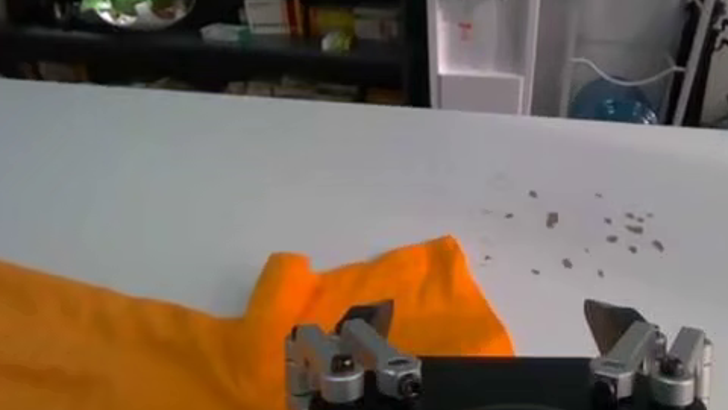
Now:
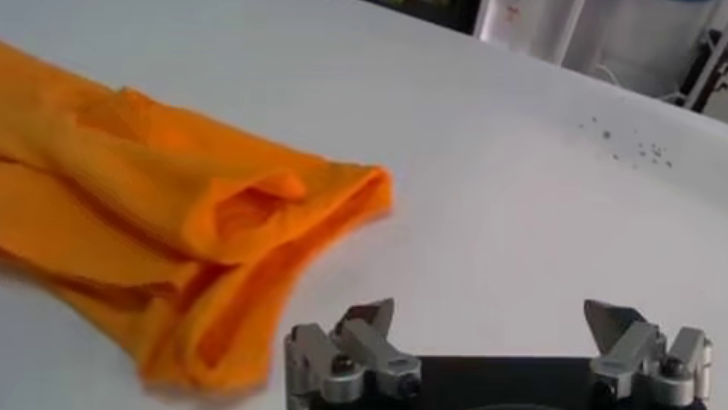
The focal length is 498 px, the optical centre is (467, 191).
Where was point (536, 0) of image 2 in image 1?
[486, 9]
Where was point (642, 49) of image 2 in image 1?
[622, 26]
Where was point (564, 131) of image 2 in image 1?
[486, 236]
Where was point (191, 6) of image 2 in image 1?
out of view
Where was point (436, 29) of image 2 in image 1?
[307, 108]
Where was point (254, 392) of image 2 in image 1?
out of view
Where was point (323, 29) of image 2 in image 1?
[132, 162]
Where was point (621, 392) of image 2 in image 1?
on the gripper
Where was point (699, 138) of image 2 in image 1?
[704, 176]
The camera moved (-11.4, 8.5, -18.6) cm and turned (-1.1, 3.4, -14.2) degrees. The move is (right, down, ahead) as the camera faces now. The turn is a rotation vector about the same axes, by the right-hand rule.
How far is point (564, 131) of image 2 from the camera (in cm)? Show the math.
Match in image 1: (486, 236)
Lens distortion: small
With the camera's turn undone = (486, 236) rotated by (1.1, -3.4, 14.2) degrees = (446, 226)
Shift in x = 446 − 564 = -118 px
Pixels from centre = 446 − 467 = -21 px
Depth = (focal length × move right − pixels from centre × move ahead) ÷ shift = (498 × (-11.4) − (-21) × (-18.6)) ÷ (-118) = (-5677.2 − 390.6) ÷ (-118) = -6067.8 ÷ (-118) = 51.4 cm
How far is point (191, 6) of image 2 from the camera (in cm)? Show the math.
Match in image 1: out of view, so can't triangulate
Depth ≈ 52.7 cm
